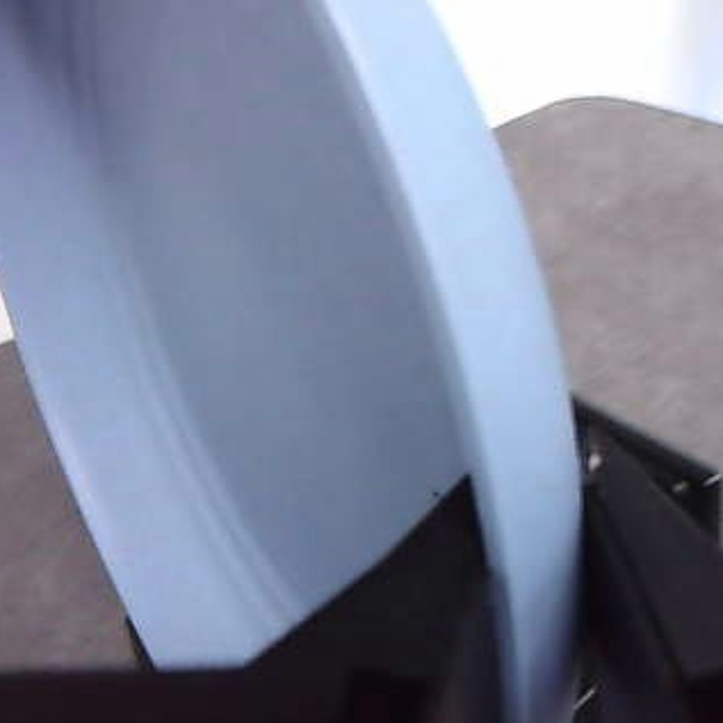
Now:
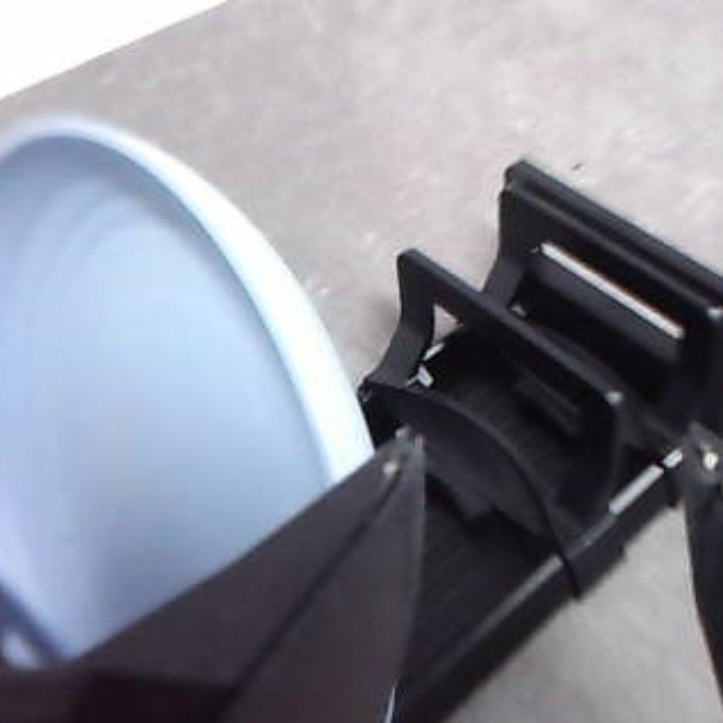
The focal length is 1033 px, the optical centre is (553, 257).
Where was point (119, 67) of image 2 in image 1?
hidden
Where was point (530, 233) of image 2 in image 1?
hidden
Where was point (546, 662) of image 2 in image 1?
out of view
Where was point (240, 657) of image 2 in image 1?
on the gripper
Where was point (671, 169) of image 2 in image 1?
[643, 374]
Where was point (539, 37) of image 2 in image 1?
hidden
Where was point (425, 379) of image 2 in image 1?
hidden
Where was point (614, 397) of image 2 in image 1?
hidden
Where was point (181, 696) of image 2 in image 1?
on the gripper
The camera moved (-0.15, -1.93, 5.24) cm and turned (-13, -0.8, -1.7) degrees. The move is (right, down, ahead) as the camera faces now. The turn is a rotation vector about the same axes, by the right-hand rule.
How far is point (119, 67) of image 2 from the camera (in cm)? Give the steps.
In image 1: hidden, so can't triangulate
Depth: about 59.1 cm
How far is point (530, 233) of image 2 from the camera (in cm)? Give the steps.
In image 1: hidden, so can't triangulate
Depth: about 39.2 cm
